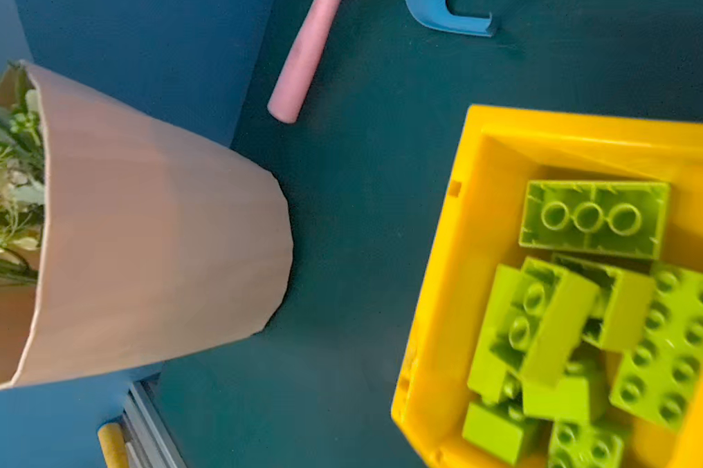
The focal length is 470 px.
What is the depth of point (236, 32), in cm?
43.0
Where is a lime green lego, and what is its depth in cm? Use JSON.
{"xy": [657, 376], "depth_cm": 19.8}
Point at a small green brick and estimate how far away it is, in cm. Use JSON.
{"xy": [501, 431], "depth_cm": 23.4}
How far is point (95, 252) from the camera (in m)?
0.26
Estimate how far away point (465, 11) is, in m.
0.30
